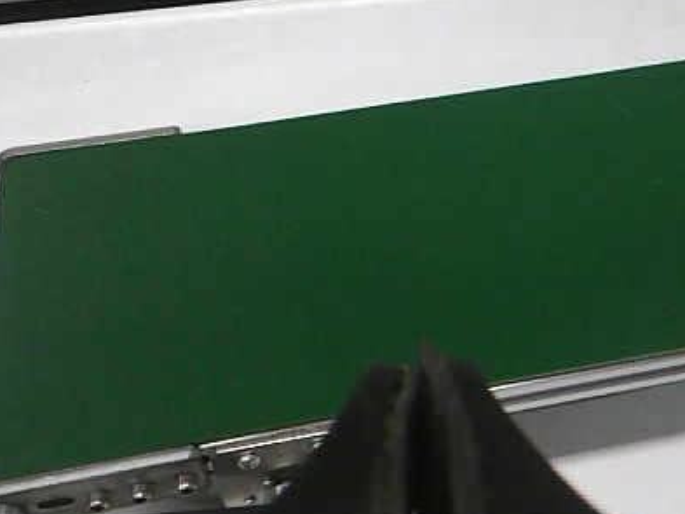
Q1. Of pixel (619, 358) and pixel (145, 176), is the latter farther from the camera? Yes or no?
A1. yes

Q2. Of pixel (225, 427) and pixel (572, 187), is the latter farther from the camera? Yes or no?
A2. yes

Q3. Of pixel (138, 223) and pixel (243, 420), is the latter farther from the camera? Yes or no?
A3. no

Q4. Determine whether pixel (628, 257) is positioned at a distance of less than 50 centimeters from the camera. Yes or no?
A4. yes

